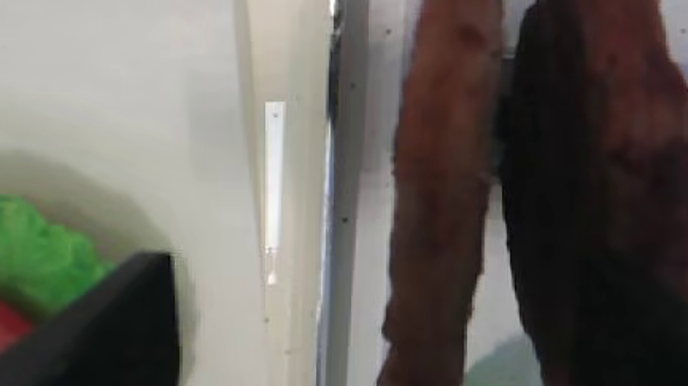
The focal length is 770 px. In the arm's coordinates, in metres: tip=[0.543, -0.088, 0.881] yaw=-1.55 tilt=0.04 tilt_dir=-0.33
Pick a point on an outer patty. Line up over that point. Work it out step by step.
Outer patty: pixel (604, 138)
Going straight down, the gripper lands at: (373, 260)
Error right in the picture ~ 0.037 m
Error up in the picture ~ 0.024 m
Picture right, in the arm's axes = (cos(yaw), sin(yaw)) = (cos(-1.55), sin(-1.55)) = (0.021, -1.000)
Picture up, in the arm's axes = (-sin(yaw), cos(yaw)) = (1.000, 0.021)
Move = error right * picture right + error up * picture up = 0.037 * (0.021, -1.000) + 0.024 * (1.000, 0.021) = (0.025, -0.036) m
Target = tip + move = (0.543, -0.088) + (0.025, -0.036) = (0.568, -0.124) m
Distance to move = sqrt(0.025**2 + (-0.036)**2) = 0.044 m
Lined up already (within 0.02 m)? 0.044 >= 0.02, so no
